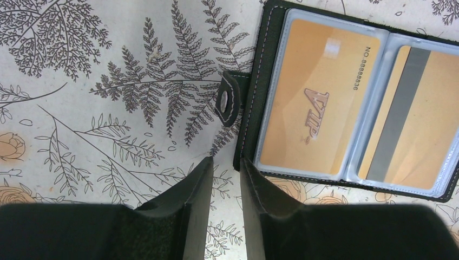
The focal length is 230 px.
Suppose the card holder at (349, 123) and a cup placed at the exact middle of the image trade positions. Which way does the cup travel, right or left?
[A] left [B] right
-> [B]
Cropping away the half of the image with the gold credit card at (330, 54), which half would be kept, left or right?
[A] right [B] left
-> [B]
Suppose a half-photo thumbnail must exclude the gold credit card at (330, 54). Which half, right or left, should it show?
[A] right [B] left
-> [B]
